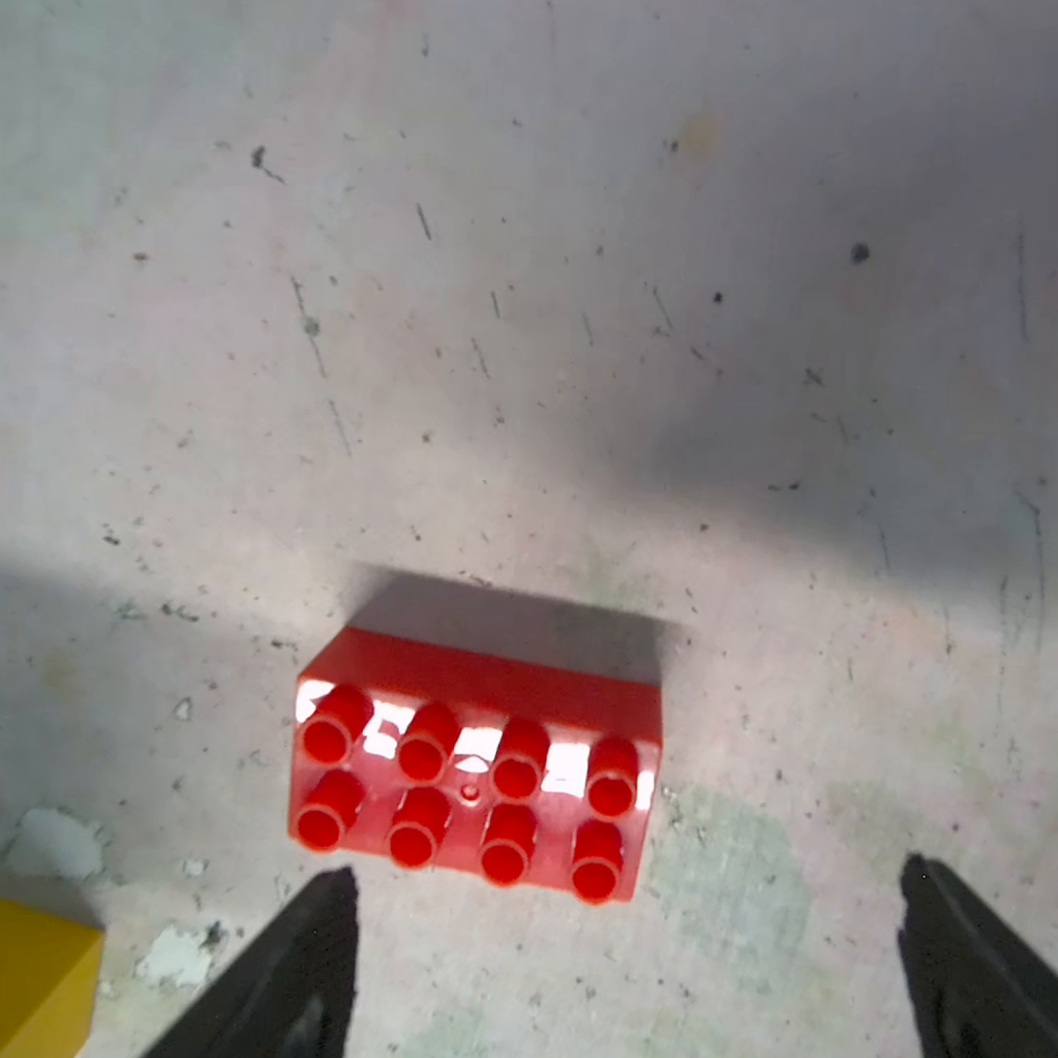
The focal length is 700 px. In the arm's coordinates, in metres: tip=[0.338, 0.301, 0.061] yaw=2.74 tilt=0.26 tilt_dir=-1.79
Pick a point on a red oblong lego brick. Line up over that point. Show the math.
Red oblong lego brick: at (475, 779)
Where the gripper would land: (622, 786)
Error right in the picture: about -0.026 m
Error up in the picture: about -0.001 m
Picture right, in the arm's axes = (cos(yaw), sin(yaw)) = (cos(2.74), sin(2.74)) = (-0.920, 0.391)
Picture up, in the arm's axes = (-sin(yaw), cos(yaw)) = (-0.391, -0.920)
Move = error right * picture right + error up * picture up = -0.026 * (-0.920, 0.391) + (-0.001) * (-0.391, -0.920) = (0.024, -0.009) m
Goal = tip + move = (0.338, 0.301) + (0.024, -0.009) = (0.362, 0.292) m
Distance to move = sqrt(0.024^2 + (-0.009)^2) = 0.026 m
Already lined up (within 0.02 m)? 0.026 >= 0.02, so no
